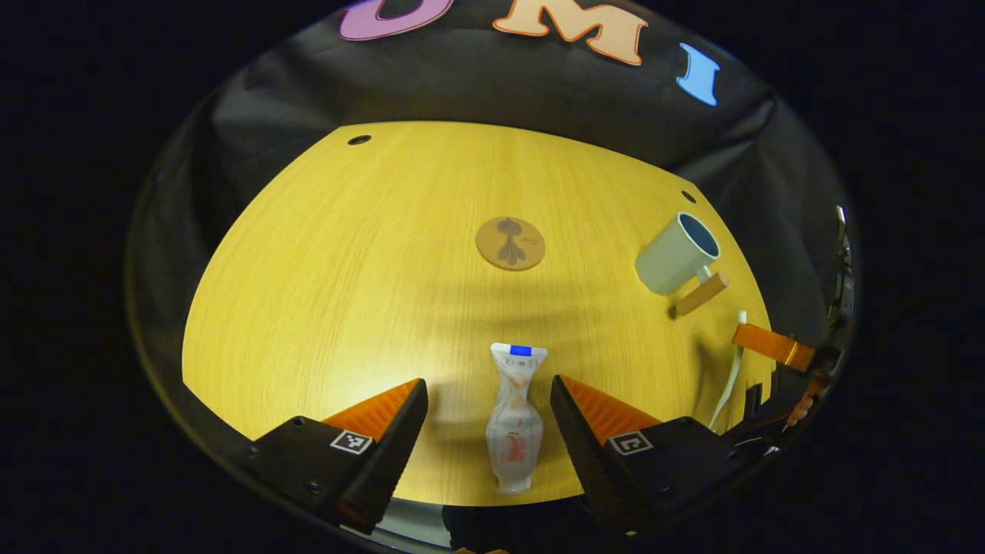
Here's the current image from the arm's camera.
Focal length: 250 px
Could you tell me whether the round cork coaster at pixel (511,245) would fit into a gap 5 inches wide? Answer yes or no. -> yes
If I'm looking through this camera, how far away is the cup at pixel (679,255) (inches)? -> 8.8
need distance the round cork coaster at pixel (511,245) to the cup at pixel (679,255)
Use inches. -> 8.0
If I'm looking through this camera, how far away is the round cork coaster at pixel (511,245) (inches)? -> 11.3
